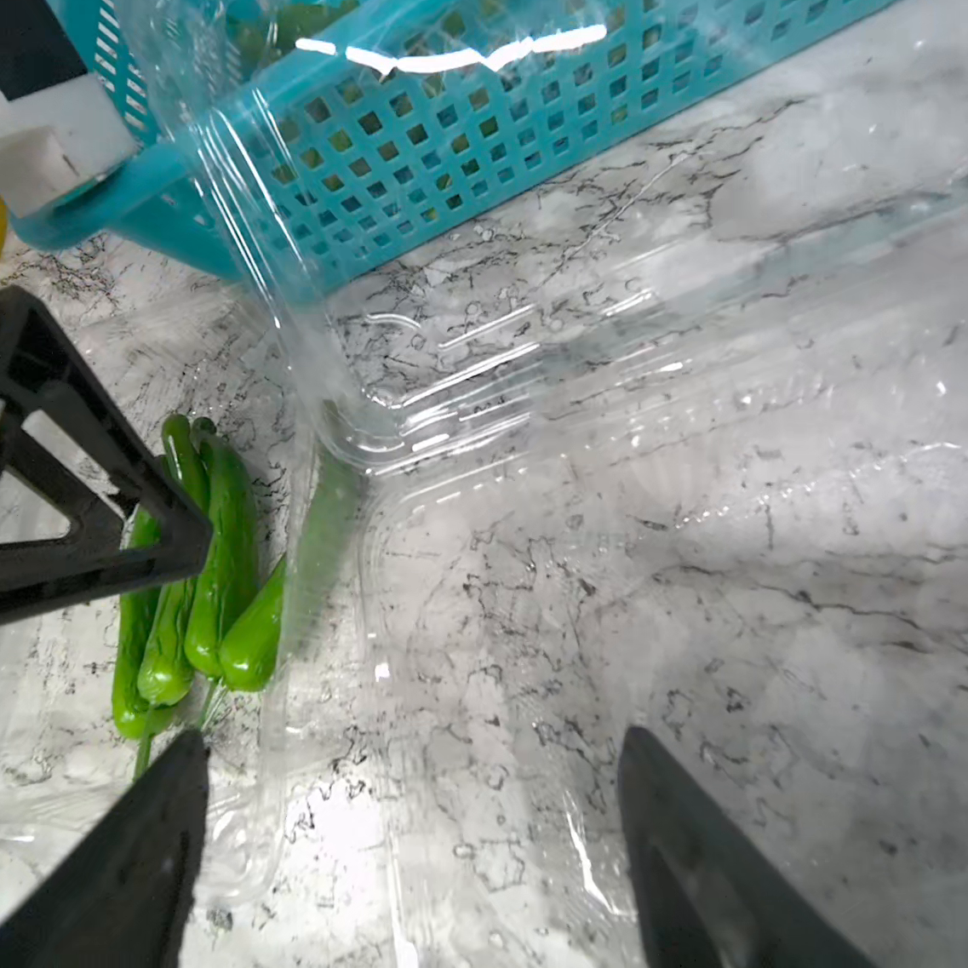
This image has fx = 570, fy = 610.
Depth reading at the containers at pixel (502, 390)? Roughly is fine. Say it as you would aloud.
twenty-two centimetres

To center the basket at pixel (413, 149) on the gripper's axis, what sideways and vertical motion is required? Roughly is fine. Say it as you would aloud.
zero centimetres left and eight centimetres up

Would the basket at pixel (413, 149) remain out ahead of the end effector after it moves 9 centimetres forward? (yes/no)
yes

Operator check: the containers at pixel (502, 390) left or right of TCP?
right

